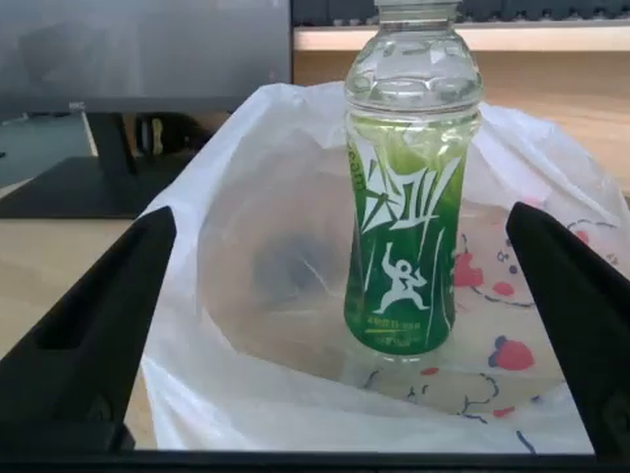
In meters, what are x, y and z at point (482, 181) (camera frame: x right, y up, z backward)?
(0.121, 0.039, -0.307)

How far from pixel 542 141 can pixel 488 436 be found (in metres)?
0.197

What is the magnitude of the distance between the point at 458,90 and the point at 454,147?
1.01 inches

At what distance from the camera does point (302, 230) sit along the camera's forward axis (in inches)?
11.89

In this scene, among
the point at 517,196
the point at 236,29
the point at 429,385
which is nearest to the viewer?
the point at 429,385

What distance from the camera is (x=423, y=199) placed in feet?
0.627

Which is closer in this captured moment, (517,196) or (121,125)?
(517,196)

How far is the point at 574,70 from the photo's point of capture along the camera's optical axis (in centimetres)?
41.3

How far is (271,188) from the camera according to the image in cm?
25.7

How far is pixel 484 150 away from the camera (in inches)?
11.76

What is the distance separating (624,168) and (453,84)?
1.262 ft

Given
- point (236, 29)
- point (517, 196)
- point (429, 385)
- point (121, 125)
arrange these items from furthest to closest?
1. point (121, 125)
2. point (236, 29)
3. point (517, 196)
4. point (429, 385)

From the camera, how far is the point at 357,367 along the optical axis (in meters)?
0.250

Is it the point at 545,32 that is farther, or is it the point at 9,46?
the point at 9,46

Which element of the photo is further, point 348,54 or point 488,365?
point 348,54

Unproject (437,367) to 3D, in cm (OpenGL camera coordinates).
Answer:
(7.2, -7.6, -24.8)

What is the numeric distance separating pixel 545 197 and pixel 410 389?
16.5cm

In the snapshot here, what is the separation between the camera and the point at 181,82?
1.411 feet

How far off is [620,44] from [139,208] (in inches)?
18.00

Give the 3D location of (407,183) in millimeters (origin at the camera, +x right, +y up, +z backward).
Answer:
(41, 23, -187)

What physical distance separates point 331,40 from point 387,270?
290 mm

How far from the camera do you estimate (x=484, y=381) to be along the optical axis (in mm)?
236

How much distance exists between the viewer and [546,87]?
42.9cm
